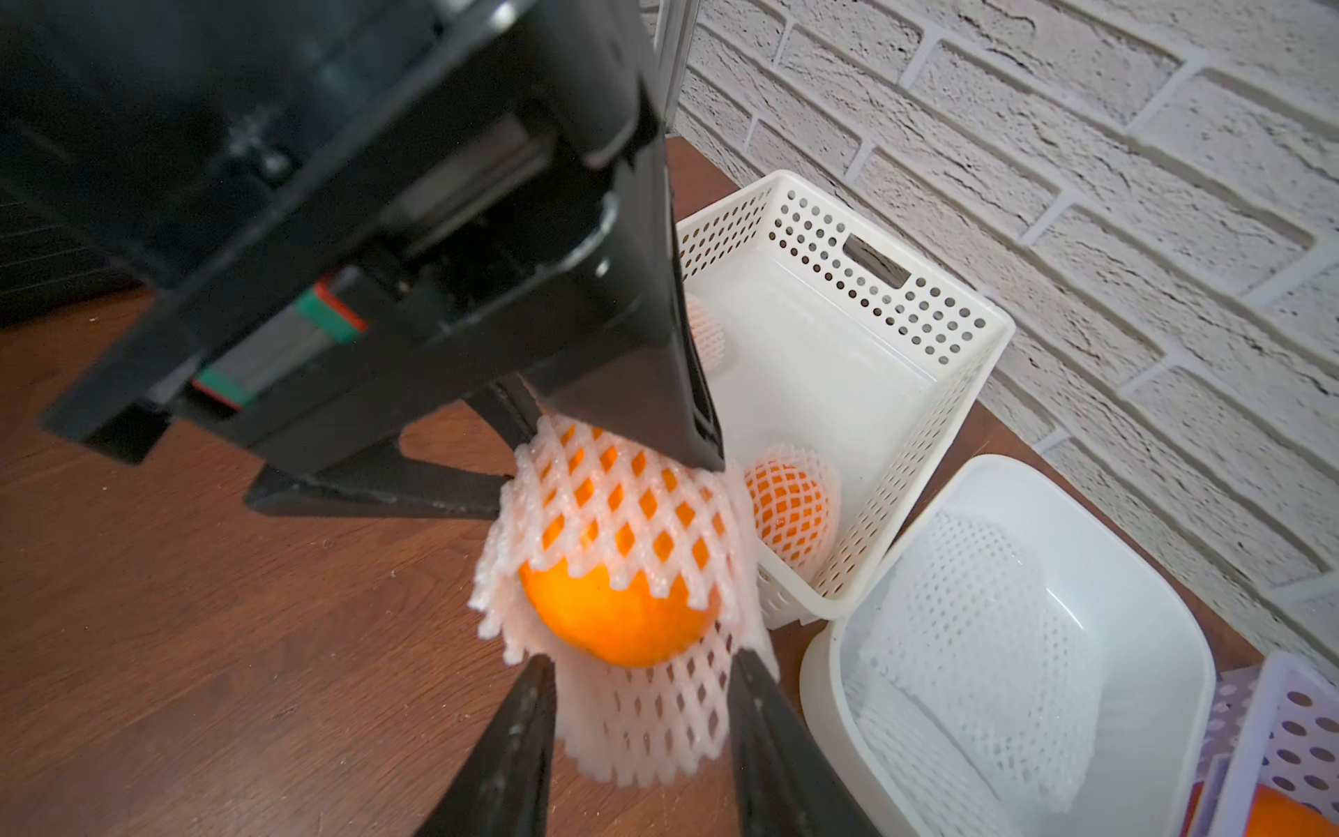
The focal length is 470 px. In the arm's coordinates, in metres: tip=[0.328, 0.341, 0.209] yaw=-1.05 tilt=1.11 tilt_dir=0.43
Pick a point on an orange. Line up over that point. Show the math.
Orange: pixel (616, 617)
Where the gripper would land: (643, 685)
Error right in the image ≈ -0.007 m
Error up in the image ≈ 0.010 m
Image right, in the arm's axes = (cos(yaw), sin(yaw)) = (cos(-1.05), sin(-1.05)) = (0.498, -0.867)
Image up, in the arm's axes = (-sin(yaw), cos(yaw)) = (0.867, 0.498)
Move = error right × image right + error up × image up = -0.007 × (0.498, -0.867) + 0.010 × (0.867, 0.498) = (0.005, 0.011) m
Goal = tip + move = (0.328, 0.341) + (0.005, 0.011) = (0.333, 0.352) m
Distance to move = √(0.005² + 0.011²) = 0.012 m
Lined up already (within 0.02 m)? 0.012 < 0.02, so yes
